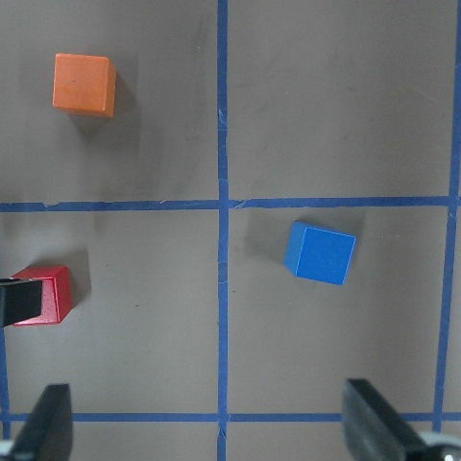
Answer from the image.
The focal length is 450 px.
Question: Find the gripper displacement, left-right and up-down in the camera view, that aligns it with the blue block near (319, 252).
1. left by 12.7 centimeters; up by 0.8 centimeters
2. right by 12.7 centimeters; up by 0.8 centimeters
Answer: 2. right by 12.7 centimeters; up by 0.8 centimeters

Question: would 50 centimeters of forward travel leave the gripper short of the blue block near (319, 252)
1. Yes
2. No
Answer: 2. No

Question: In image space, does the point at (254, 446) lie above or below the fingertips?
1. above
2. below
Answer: 2. below

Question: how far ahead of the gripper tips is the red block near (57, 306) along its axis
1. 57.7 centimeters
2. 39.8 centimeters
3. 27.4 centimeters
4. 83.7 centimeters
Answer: 3. 27.4 centimeters

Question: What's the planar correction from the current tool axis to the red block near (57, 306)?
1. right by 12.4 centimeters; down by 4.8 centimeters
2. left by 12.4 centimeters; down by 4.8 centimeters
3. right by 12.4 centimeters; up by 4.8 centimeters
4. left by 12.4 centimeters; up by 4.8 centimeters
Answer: 2. left by 12.4 centimeters; down by 4.8 centimeters

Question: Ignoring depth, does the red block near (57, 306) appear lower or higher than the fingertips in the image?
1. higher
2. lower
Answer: 1. higher

